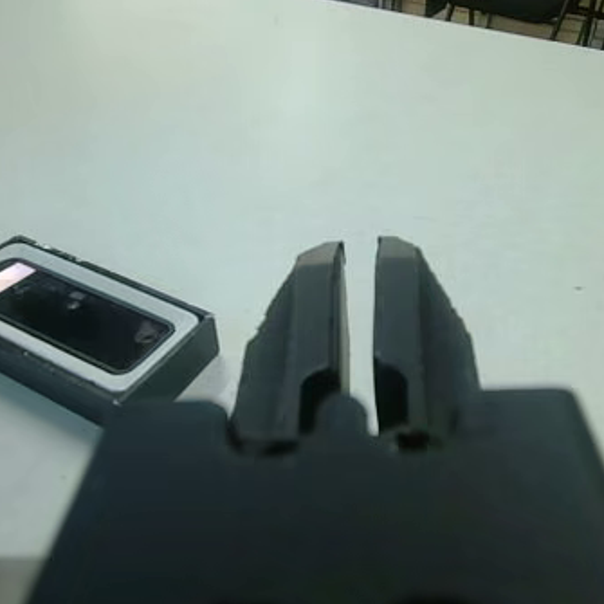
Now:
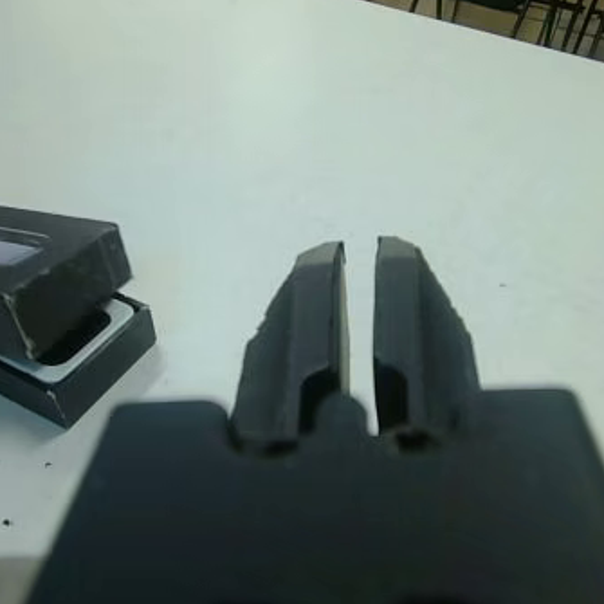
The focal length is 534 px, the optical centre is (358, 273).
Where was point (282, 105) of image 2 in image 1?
[330, 116]
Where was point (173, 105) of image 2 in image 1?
[223, 120]
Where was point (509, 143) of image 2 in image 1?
[567, 144]
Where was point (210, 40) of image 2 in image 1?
[255, 58]
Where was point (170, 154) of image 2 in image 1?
[222, 166]
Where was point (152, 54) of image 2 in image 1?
[200, 74]
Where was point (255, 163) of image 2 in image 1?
[307, 172]
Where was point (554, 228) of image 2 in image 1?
out of view
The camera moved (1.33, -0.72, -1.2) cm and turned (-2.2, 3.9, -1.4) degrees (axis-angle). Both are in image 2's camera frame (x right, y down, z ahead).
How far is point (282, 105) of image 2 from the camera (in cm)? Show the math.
In image 1: (330, 116)
Lens distortion: small
With the camera's turn undone = (330, 116) rotated by (2.2, -3.9, 1.4) degrees = (297, 91)
Shift in x = 297 - 282 = 15 px
Pixels from centre = 297 - 358 = -61 px
Depth = (focal length * move right - pixels from centre * move ahead) / shift = (534 * 1.33 - (-61) * (-1.2)) / 15 = (710.22 - 73.2) / 15 = 637.02 / 15 = 42.5 cm
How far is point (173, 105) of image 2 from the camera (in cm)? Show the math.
In image 1: (223, 120)
Lens distortion: small
With the camera's turn undone = (223, 120) rotated by (2.2, -3.9, 1.4) degrees = (186, 90)
Shift in y = 90 - 105 = -15 px
Pixels from centre = 90 - 273 = -183 px
Depth = (focal length * move down - pixels from centre * move ahead) / shift = (534 * (-0.72) - (-183) * (-1.2)) / (-15) = (-384.48 - 219.6) / (-15) = -604.08 / (-15) = 40.3 cm
